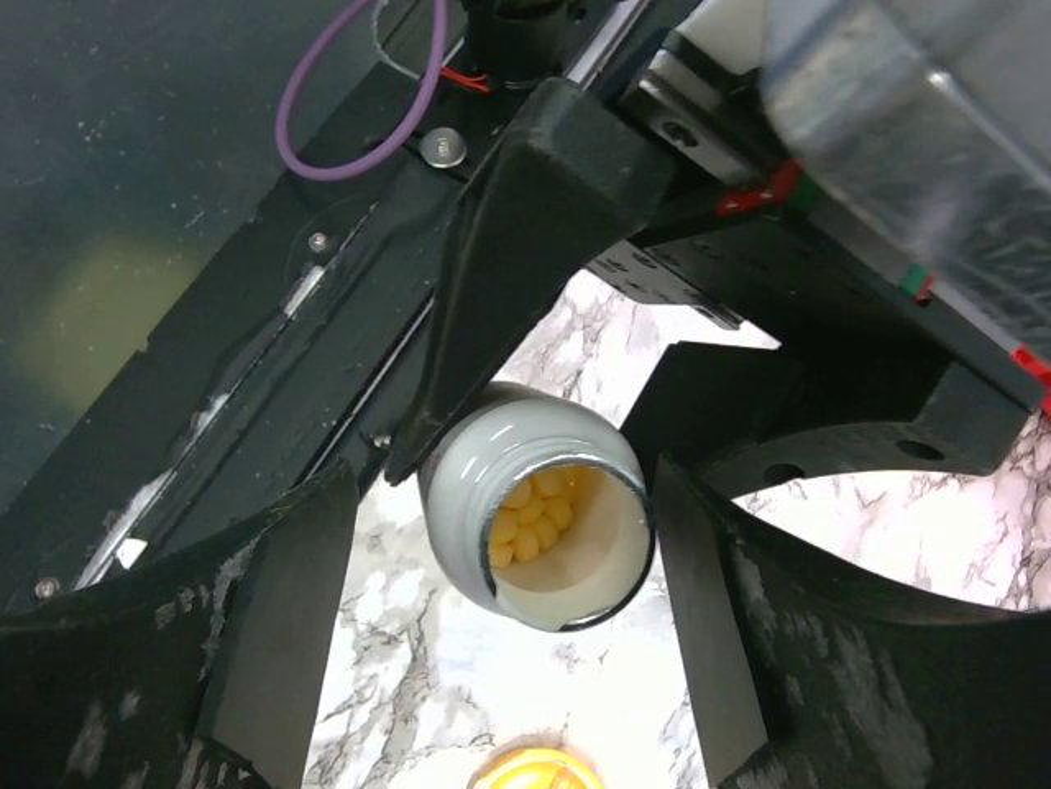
the small white plastic pill bottle how wide
(in millimeters) Roughly is fine. Just the number.
53
What is the depth value of the small white plastic pill bottle? (in millimeters) Roughly is fine. Just the number.
135
